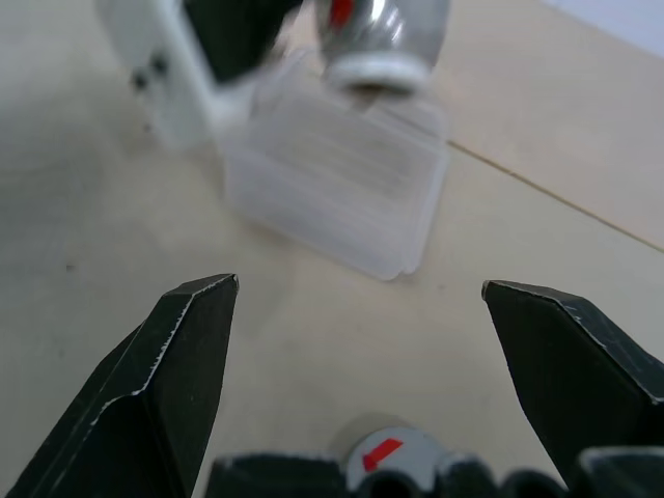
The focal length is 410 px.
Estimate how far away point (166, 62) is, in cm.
11.5
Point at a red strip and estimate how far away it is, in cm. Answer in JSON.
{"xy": [388, 446], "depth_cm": 15.8}
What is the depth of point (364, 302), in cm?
19.7
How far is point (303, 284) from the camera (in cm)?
19.5
